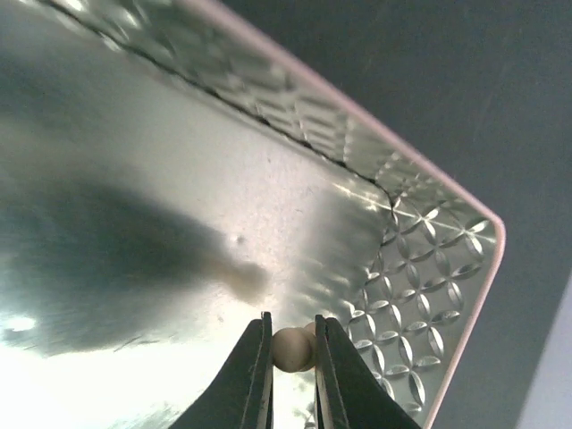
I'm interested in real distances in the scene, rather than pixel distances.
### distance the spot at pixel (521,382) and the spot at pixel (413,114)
29.5 centimeters.

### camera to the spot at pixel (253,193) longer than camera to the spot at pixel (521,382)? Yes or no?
No.

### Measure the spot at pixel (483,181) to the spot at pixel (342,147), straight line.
12.5 centimeters.

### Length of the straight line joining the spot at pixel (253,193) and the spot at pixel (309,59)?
4.7 centimeters.

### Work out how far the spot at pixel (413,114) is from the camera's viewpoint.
14.5 centimeters.

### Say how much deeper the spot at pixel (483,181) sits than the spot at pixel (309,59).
7.6 centimeters.

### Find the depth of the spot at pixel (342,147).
10.2 centimeters.

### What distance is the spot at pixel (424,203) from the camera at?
12.6 centimeters.

